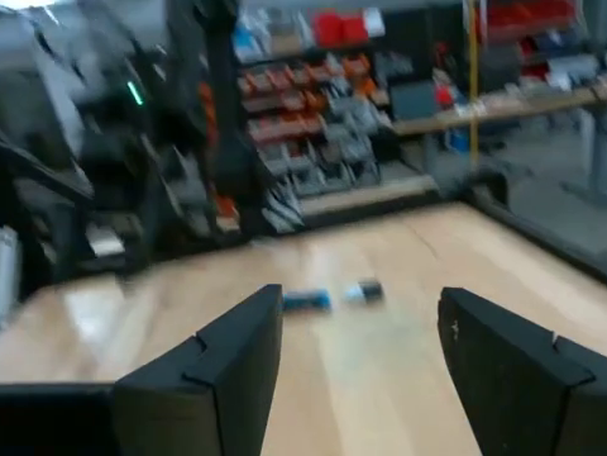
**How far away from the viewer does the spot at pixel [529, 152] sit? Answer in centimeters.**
385.7

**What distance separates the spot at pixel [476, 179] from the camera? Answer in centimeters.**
70.4

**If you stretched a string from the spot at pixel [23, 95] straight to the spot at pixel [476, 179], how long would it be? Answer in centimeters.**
546.0

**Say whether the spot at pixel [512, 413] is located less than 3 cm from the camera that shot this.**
No.

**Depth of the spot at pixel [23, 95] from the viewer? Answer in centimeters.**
470.2

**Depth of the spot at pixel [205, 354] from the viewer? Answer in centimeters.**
6.8

